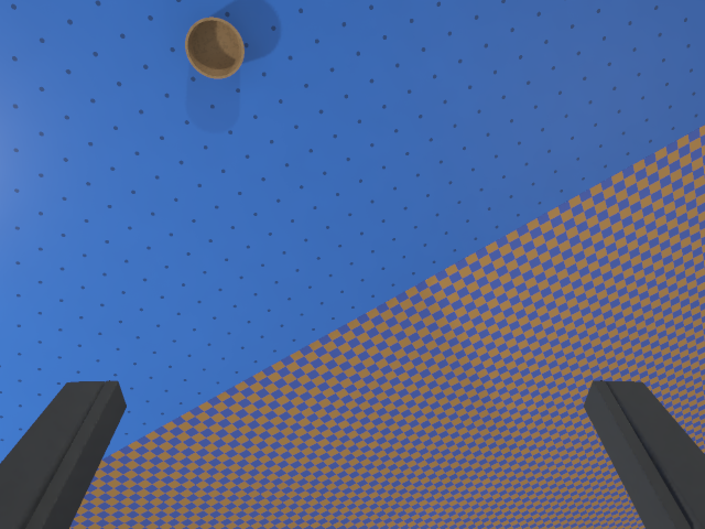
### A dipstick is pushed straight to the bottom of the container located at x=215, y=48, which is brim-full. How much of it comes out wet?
~11mm

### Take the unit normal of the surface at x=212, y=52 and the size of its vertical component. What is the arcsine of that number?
~90°

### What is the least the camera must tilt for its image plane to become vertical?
~57°

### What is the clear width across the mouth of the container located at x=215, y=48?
~28mm

